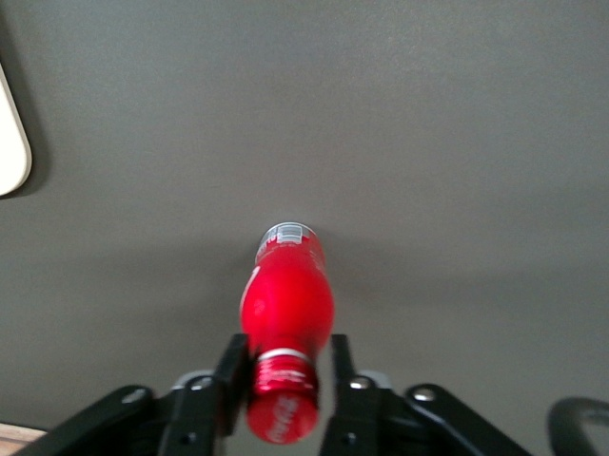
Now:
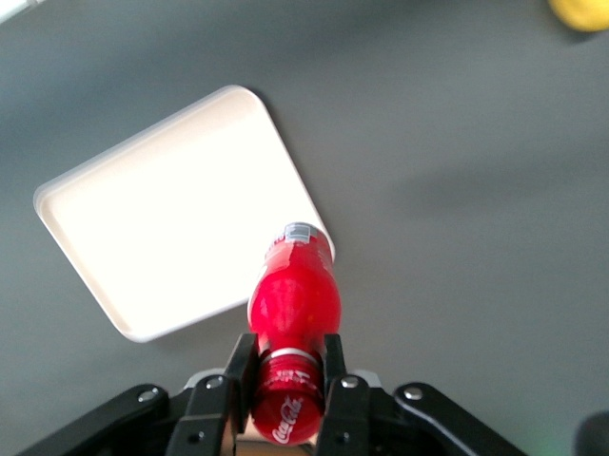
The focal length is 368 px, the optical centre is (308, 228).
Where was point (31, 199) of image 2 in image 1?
out of view
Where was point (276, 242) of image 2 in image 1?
moved
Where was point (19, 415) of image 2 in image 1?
out of view
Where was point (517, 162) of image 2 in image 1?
[365, 90]
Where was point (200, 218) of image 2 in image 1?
out of view
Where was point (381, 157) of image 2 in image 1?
[144, 13]
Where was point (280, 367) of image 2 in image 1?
moved
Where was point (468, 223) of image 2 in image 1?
[273, 174]
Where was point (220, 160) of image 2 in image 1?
out of view
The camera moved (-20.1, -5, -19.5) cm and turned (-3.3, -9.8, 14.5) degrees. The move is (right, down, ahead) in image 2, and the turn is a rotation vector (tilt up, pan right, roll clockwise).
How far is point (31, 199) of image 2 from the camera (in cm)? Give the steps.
Same point in image 1: out of view, so can't triangulate
Estimated depth ≈ 52.9 cm
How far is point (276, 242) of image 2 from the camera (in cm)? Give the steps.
Same point in image 1: it moved, so can't triangulate
Estimated depth ≈ 22.6 cm
